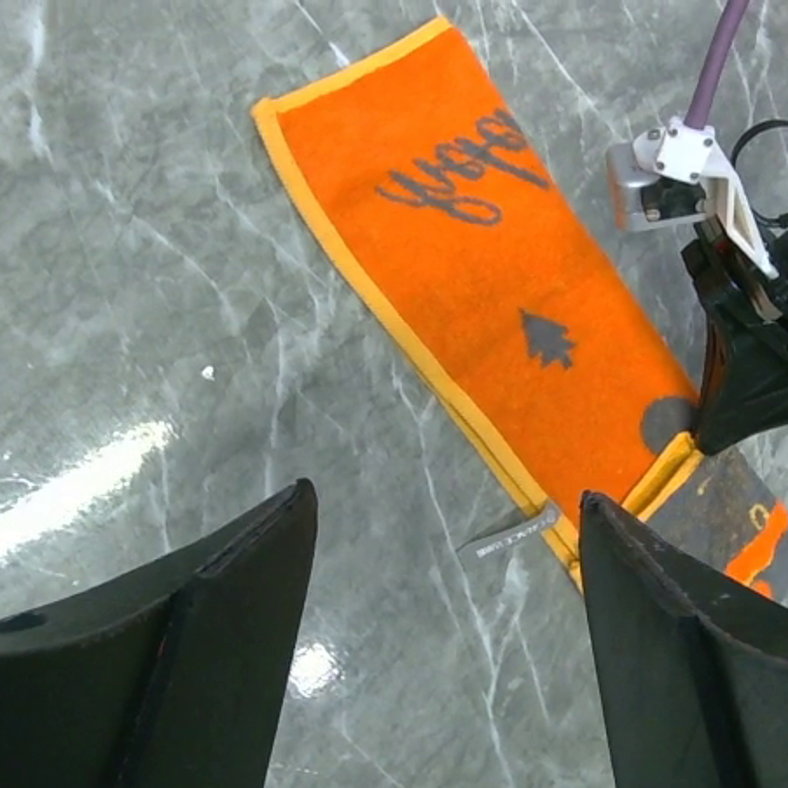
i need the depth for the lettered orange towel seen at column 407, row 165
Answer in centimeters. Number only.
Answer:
34.2
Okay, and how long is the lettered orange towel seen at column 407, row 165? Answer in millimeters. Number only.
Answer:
274
